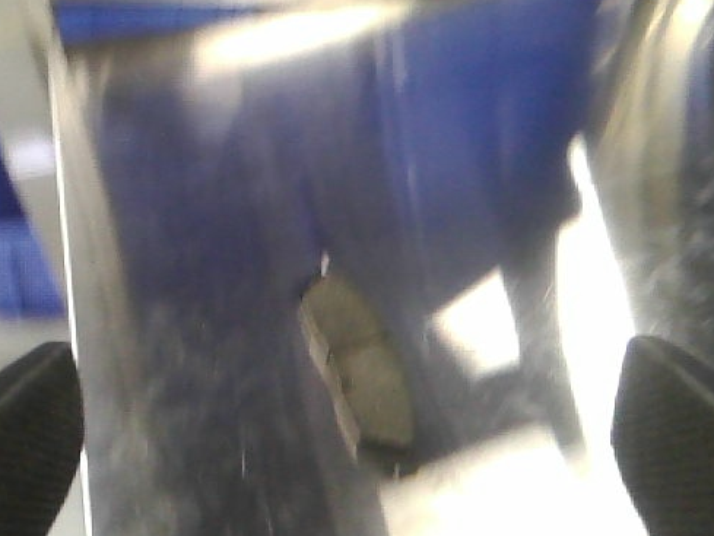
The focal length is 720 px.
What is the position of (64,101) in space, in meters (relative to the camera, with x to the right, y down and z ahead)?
(-0.193, -0.110, 0.470)

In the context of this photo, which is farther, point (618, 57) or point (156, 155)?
point (618, 57)

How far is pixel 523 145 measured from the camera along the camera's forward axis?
1.549 ft

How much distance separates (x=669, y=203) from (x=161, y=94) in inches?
13.26

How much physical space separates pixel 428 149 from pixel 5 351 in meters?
0.660

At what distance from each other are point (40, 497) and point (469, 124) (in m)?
0.415

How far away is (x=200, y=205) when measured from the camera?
1.359ft

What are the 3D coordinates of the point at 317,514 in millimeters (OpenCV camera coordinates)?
(-16, 100, 305)

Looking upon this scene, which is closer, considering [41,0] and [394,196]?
[394,196]

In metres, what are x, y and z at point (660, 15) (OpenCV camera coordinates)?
(0.256, -0.213, 0.598)

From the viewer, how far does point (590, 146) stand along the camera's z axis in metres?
0.477

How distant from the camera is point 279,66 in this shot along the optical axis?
50.8 centimetres

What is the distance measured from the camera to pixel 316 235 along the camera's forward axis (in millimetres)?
404

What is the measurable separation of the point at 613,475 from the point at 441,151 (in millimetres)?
219

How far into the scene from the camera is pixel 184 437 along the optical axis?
32.1 cm

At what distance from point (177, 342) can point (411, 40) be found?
0.312 meters

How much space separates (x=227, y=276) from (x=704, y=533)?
12.05 inches

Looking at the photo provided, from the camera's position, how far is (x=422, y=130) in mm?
472

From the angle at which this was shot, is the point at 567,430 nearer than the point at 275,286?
Yes

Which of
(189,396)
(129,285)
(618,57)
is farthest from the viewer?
(618,57)

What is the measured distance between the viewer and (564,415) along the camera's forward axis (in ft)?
1.135

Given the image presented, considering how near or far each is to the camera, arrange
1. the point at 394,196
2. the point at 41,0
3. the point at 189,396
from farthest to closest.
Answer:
the point at 41,0 > the point at 394,196 > the point at 189,396

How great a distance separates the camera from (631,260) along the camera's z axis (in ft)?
1.356
